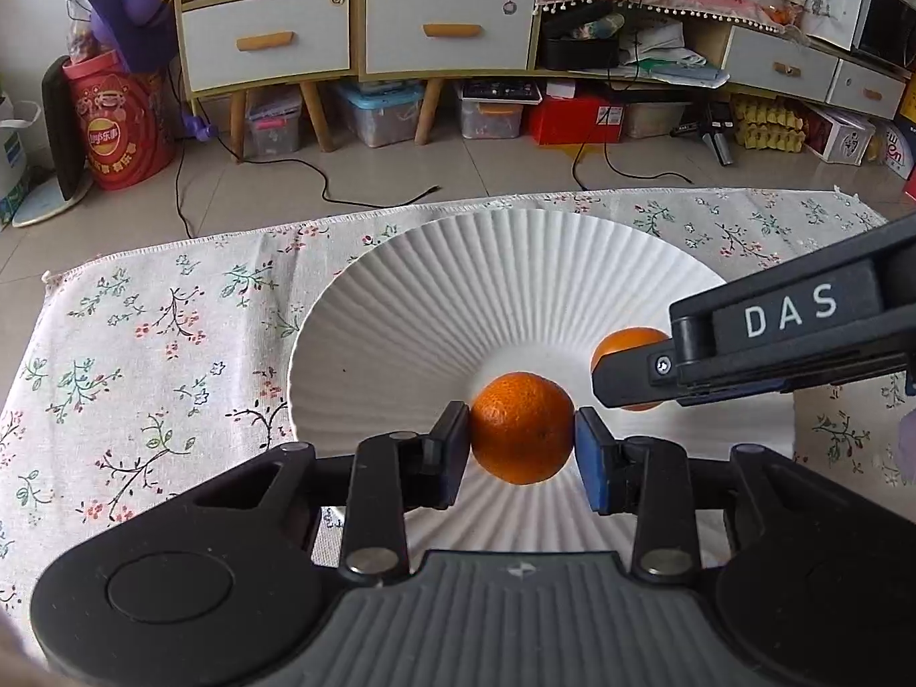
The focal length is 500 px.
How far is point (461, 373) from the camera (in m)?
0.226
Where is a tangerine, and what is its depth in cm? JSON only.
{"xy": [522, 415], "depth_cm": 14.2}
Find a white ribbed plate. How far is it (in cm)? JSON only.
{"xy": [474, 297], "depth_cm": 25.0}
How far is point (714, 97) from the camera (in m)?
1.230
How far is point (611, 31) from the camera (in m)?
0.994
